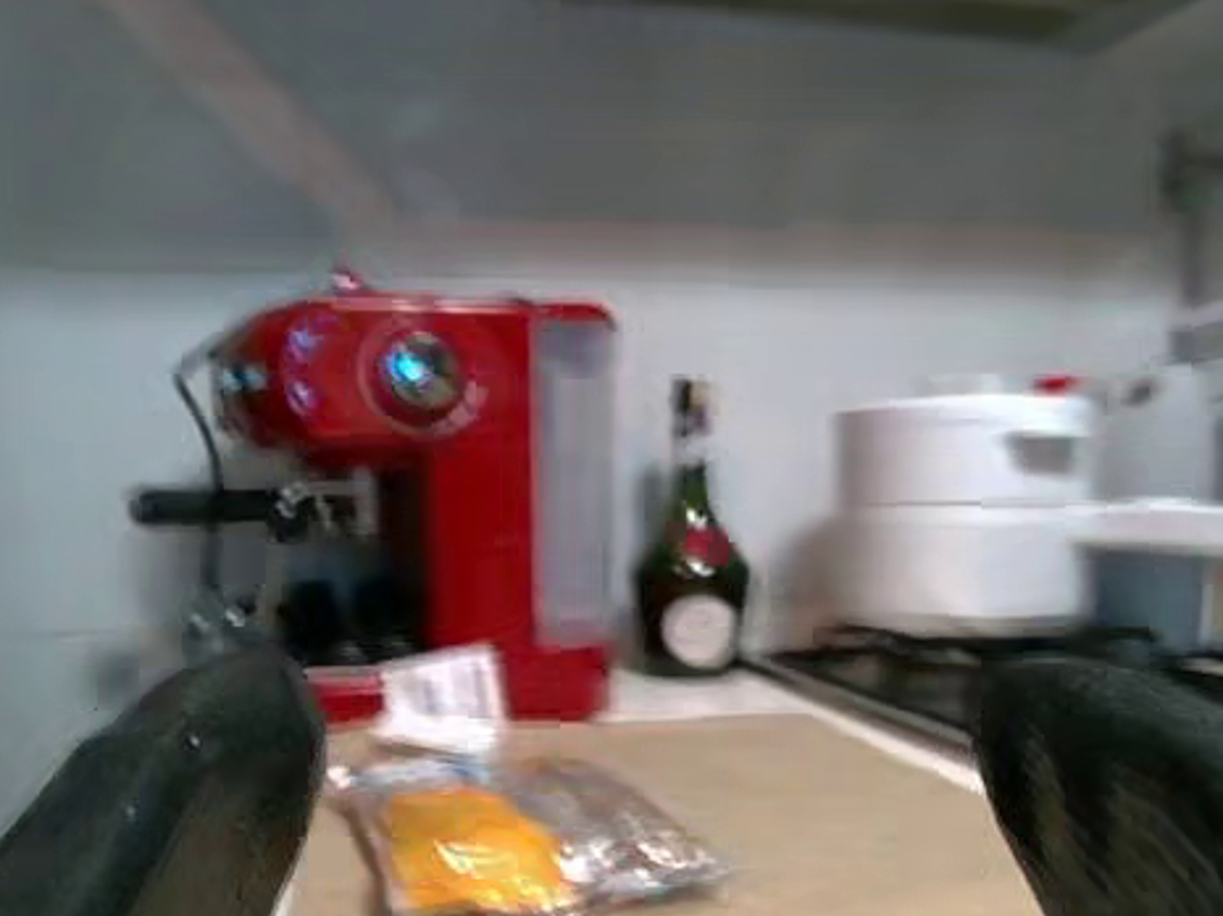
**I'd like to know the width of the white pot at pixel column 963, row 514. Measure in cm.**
17.2

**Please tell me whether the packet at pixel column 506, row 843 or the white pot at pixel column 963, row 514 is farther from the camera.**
white pot

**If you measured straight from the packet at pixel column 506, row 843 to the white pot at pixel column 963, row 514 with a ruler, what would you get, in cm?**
49.7

